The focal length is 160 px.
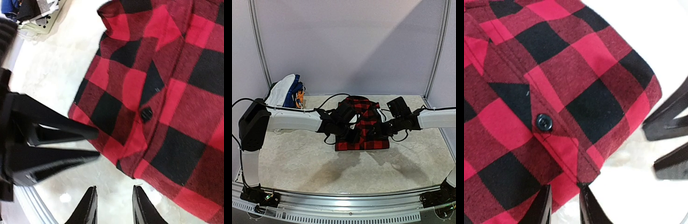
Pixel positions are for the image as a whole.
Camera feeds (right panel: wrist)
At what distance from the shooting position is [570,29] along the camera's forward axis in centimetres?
15.1

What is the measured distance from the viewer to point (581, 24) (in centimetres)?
15.9

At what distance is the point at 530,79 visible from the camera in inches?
4.77

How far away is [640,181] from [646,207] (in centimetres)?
4.4

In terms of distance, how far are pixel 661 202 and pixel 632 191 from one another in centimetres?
6.9

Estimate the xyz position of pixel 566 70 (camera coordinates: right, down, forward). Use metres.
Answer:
(-0.008, -0.036, 0.135)

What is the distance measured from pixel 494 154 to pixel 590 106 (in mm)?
88

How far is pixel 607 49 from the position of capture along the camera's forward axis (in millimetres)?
160

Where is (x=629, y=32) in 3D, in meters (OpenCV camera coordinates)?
(0.085, -0.122, 0.216)

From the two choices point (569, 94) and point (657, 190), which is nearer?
point (569, 94)

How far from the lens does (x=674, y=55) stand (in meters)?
0.24

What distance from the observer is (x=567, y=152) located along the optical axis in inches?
4.85

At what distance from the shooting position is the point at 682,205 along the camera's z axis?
7.97 inches

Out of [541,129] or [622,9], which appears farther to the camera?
[622,9]

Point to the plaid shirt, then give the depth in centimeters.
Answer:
[510,93], 11.4 centimeters

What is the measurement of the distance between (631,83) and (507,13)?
152mm

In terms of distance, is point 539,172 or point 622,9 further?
point 622,9

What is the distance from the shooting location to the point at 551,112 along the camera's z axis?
4.83 inches
